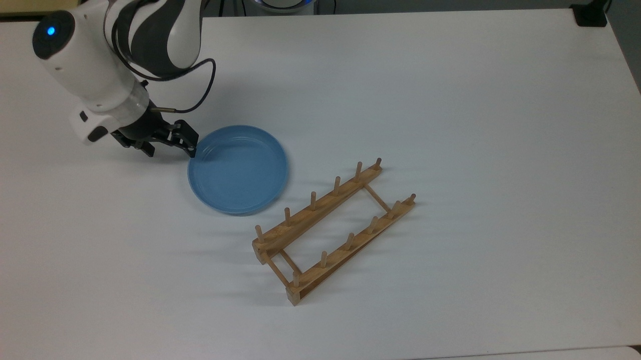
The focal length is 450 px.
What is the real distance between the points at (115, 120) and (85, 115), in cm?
5.0
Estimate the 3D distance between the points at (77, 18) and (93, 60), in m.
0.054
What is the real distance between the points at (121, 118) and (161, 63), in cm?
13.7
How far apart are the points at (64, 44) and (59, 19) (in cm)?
3.9
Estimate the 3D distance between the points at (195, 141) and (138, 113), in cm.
13.7
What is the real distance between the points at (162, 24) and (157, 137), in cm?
25.7
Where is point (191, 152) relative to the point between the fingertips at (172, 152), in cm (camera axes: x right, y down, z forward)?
4.5, 0.2, -2.3
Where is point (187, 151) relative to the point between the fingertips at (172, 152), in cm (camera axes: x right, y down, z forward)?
4.1, 0.0, -3.8
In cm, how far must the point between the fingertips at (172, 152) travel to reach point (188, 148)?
6.1
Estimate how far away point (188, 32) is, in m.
0.620
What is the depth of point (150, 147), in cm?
89.2
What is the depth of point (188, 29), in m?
0.620
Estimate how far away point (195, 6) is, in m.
0.627
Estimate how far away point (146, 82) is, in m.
0.731
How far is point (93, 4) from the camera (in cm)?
61.5
